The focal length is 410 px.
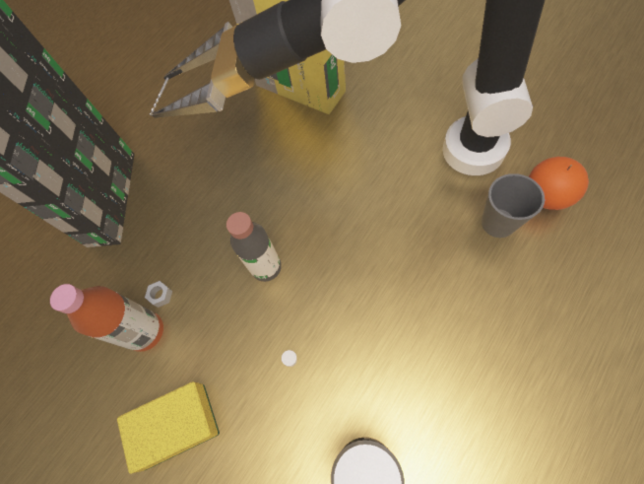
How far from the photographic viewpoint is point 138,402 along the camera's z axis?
0.559 meters

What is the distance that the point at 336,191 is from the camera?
667 millimetres

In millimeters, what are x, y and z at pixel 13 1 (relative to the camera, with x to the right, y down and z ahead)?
(-733, -570, 963)

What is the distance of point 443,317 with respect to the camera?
569mm

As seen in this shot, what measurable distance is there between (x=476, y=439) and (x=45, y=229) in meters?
0.742

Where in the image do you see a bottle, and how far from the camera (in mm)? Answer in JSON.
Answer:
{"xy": [253, 246], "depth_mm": 513}

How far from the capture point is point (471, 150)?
63.0cm

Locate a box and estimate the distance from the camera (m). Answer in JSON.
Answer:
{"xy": [23, 124], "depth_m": 0.481}

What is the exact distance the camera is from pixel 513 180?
0.568 m

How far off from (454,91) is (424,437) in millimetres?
558

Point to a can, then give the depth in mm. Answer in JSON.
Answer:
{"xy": [367, 481], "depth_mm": 401}

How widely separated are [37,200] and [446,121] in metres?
0.626

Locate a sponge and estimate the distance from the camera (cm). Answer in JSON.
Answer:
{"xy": [166, 427], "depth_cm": 50.5}

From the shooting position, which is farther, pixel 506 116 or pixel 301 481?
pixel 506 116

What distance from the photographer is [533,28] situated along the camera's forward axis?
443 millimetres

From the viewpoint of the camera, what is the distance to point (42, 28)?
0.912 metres

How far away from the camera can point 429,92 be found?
2.396ft

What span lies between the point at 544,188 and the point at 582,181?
46 mm

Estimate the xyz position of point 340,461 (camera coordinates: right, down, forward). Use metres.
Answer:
(0.018, 0.223, 0.411)
